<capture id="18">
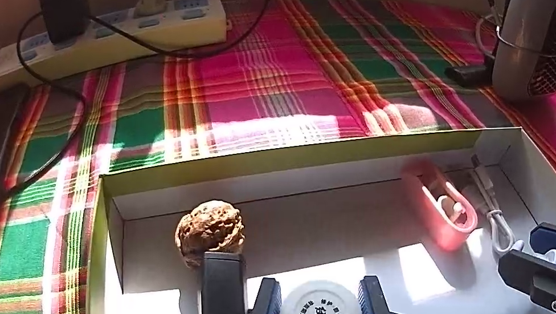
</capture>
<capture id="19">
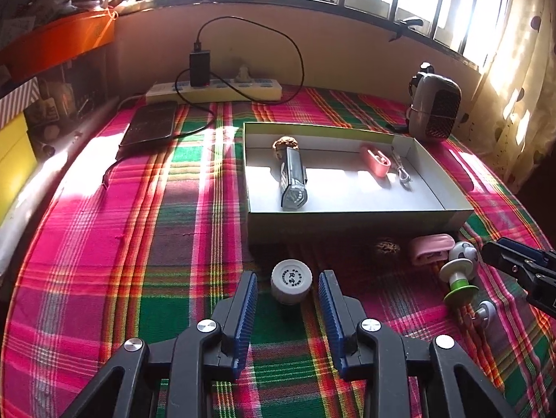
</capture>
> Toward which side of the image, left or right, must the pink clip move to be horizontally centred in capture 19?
left
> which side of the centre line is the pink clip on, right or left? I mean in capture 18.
right
